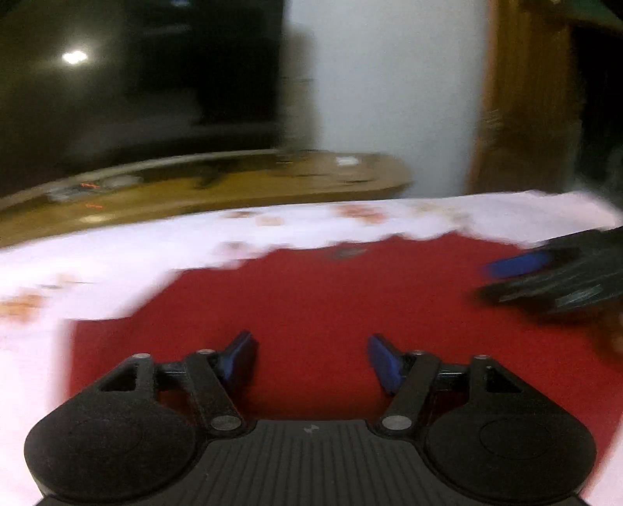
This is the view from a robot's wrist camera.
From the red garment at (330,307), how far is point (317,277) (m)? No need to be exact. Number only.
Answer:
0.03
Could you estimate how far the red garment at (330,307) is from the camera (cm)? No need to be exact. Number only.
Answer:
18
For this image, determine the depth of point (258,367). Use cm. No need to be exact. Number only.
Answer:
14
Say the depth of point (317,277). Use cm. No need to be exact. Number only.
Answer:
21
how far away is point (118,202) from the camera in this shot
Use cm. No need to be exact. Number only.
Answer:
56
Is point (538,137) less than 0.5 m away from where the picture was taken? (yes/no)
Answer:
no
